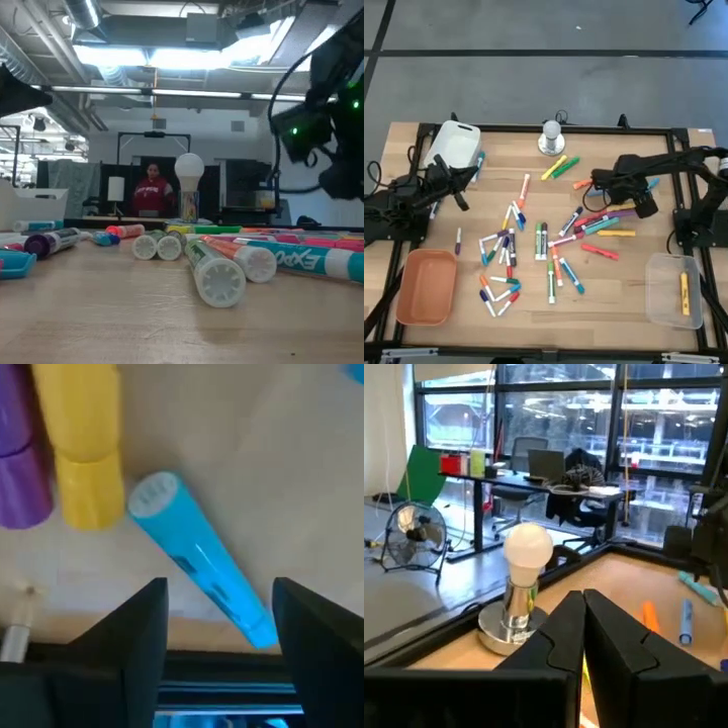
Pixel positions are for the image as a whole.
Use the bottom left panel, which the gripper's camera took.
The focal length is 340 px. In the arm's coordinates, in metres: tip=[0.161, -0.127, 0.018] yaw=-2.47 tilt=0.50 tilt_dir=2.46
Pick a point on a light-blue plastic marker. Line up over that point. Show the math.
Light-blue plastic marker: at (199, 556)
Going straight down, the gripper lands at: (210, 572)
Gap right in the picture ≈ -0.004 m
Gap up in the picture ≈ 0.010 m
Picture right, in the arm's axes = (cos(yaw), sin(yaw)) = (cos(-2.47), sin(-2.47)) = (-0.783, -0.622)
Picture up, in the arm's axes = (-sin(yaw), cos(yaw)) = (0.622, -0.783)
Move = gap right × picture right + gap up × picture up = -0.004 × (-0.783, -0.622) + 0.010 × (0.622, -0.783) = (0.009, -0.005) m
Target = tip + move = (0.161, -0.127) + (0.009, -0.005) = (0.170, -0.132) m
Length of the move = √(0.009² + (-0.005)²) = 0.010 m
Lined up before the move (within 0.02 m)? 0.010 < 0.02, so yes
